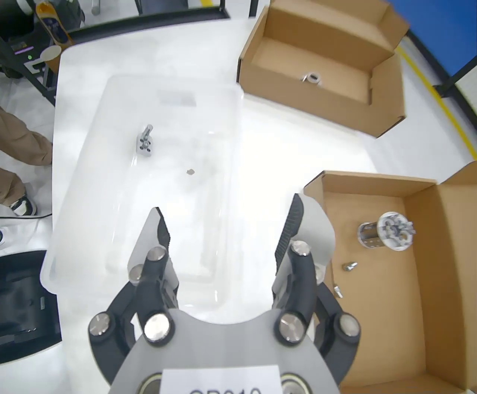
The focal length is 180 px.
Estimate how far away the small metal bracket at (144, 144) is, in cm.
32.7
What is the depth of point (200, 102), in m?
0.285
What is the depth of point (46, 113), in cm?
104.7
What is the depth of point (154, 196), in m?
0.298
